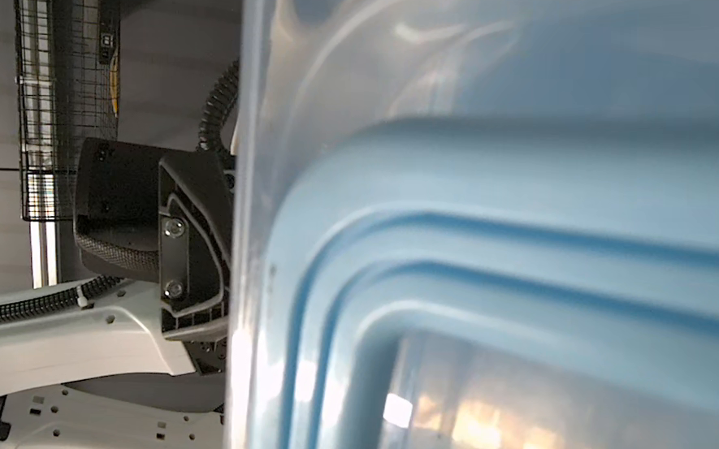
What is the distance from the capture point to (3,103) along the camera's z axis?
603 mm

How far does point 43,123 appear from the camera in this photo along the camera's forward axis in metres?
0.621

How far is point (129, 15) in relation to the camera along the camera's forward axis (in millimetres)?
628

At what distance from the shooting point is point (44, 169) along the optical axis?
0.624 metres

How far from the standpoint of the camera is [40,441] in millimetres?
382

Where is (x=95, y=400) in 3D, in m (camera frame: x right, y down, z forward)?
(-0.219, 0.137, 0.420)

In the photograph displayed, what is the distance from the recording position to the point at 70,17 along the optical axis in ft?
1.957

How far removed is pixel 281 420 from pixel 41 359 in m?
0.313

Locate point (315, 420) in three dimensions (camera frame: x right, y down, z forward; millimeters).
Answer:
(-6, 25, 71)

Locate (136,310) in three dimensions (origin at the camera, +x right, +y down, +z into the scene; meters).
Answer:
(-0.136, 0.049, 0.316)

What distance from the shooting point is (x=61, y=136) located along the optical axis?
635mm

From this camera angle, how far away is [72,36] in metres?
0.604

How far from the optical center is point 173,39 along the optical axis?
0.649 metres
